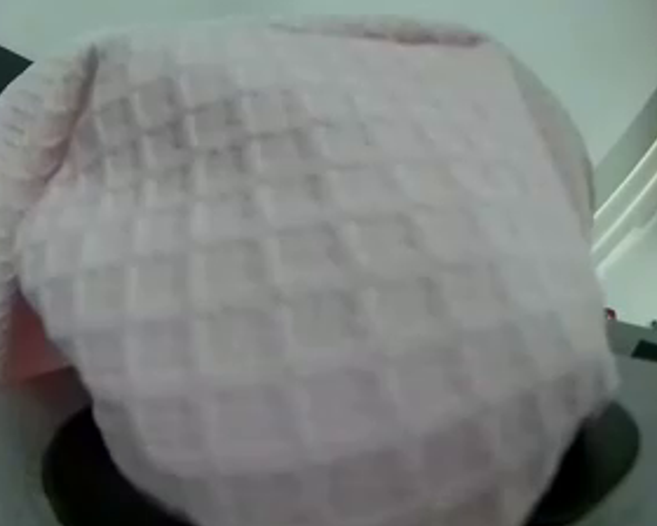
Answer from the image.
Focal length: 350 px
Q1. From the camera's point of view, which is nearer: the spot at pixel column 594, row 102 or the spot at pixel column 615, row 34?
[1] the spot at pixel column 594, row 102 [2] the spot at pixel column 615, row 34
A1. 2

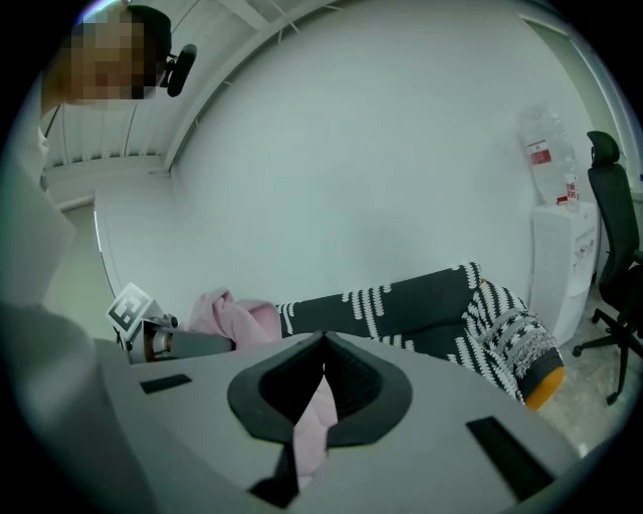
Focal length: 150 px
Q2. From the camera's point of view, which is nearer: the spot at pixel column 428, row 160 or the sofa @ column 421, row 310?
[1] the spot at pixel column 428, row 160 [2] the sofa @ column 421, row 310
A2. 1

